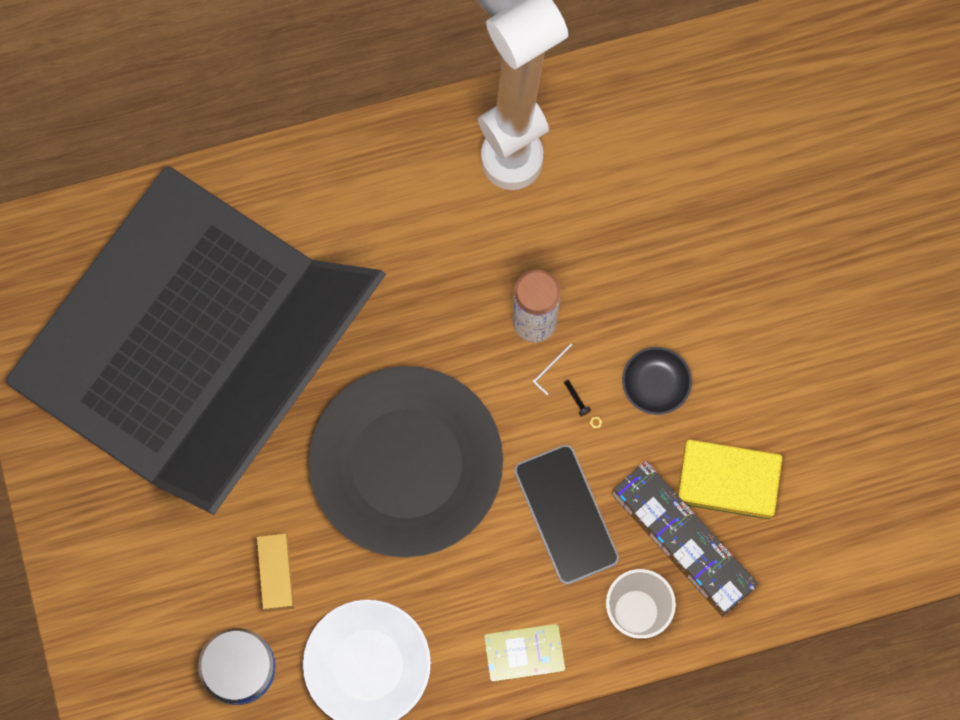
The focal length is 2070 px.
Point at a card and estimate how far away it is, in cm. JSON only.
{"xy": [524, 652], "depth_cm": 238.1}
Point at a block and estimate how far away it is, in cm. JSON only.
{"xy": [275, 572], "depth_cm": 237.8}
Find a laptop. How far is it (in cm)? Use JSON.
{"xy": [189, 340], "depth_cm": 246.0}
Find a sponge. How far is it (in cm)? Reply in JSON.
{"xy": [729, 479], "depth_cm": 240.1}
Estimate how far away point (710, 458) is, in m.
2.41
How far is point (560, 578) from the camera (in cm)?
239.5
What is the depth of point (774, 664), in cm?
331.2
